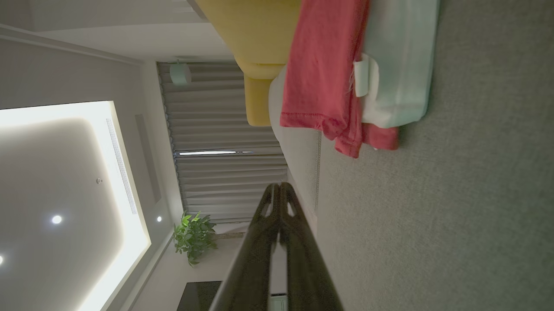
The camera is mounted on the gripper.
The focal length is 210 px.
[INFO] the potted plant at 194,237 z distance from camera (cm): 334
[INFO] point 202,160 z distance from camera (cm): 382
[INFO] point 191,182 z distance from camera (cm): 396
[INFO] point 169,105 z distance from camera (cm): 347
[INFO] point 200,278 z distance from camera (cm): 302
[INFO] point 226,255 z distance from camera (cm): 344
